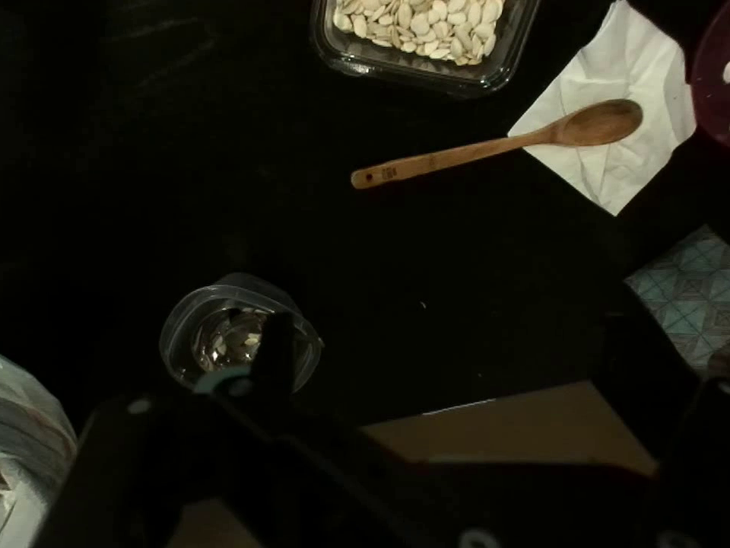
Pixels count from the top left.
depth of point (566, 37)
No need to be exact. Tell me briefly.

I'd say 55 centimetres.

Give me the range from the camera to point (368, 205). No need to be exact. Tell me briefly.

That's 63 centimetres.

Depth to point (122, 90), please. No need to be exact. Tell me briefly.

Estimated at 55 centimetres.

